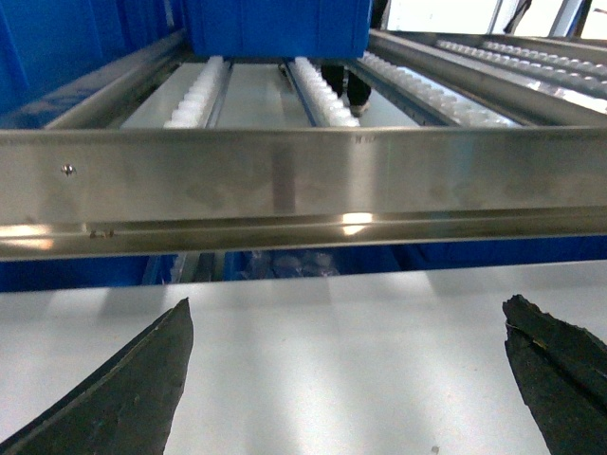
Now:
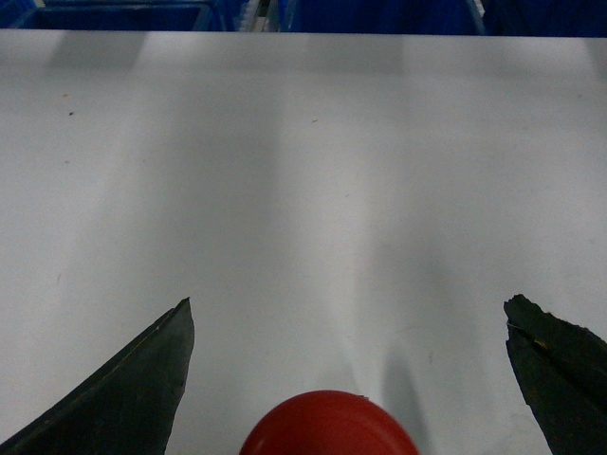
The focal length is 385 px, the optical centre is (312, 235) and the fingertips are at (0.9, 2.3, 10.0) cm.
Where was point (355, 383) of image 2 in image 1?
out of view
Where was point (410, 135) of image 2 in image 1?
[341, 343]
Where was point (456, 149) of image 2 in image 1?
[368, 349]
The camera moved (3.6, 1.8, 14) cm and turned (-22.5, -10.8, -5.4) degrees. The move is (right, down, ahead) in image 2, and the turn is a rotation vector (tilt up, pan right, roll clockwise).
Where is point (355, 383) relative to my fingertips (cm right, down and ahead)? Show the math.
Match in image 1: out of view, so can't triangulate
Estimated depth ≈ 14.1 cm
Right of the camera = (x - centre x) * depth / focal length = (355 - 312) * 14.1 / 385 = 1.6 cm
Down from the camera = (y - centre y) * depth / focal length = (383 - 235) * 14.1 / 385 = 5.4 cm
From the fingertips = (right, down, depth) - fingertips = (1.6, 5.4, 14.1) - (0.9, 2.3, 10.0) = (0.7, 3.1, 4.1) cm
Between the fingers? no
